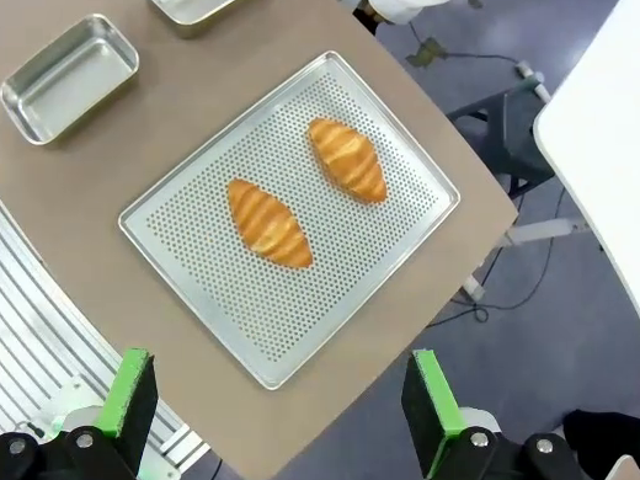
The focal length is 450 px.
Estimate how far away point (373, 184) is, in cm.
60.1
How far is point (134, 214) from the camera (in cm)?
57.1
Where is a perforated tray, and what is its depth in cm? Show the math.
Position in the image: (273, 314)
Endpoints: (220, 131), (369, 297)
Span in the image = √((369 − 220)² + (297 − 131)²) = 223 px
Actual span ≈ 30.9 cm
Depth = focal length × actual span / span in the image = 450 × 30.9 / 223 = 62.4 cm
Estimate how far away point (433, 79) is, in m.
1.724
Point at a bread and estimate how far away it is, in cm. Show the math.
Position in the image: (268, 228)
Endpoints: (240, 180), (292, 268)
Span in the image = √((292 − 240)² + (268 − 180)²) = 102 px
Actual span ≈ 13.2 cm
Depth = focal length × actual span / span in the image = 450 × 13.2 / 102 = 58.2 cm
